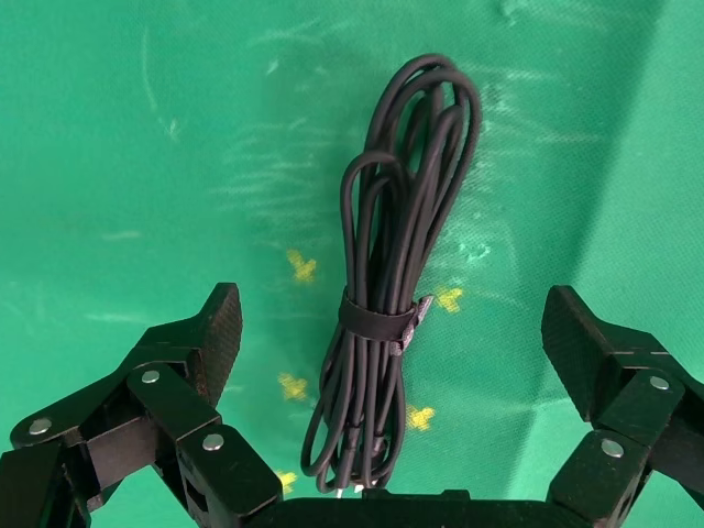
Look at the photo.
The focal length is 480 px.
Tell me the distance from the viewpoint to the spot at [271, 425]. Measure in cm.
23.0 centimetres

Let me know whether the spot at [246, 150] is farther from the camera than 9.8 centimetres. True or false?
True

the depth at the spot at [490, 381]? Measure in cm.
20.6 centimetres

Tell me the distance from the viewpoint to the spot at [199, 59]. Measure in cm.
18.8 centimetres

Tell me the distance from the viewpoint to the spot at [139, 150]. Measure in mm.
202 millimetres

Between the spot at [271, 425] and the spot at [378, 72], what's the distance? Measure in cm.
16.5 centimetres

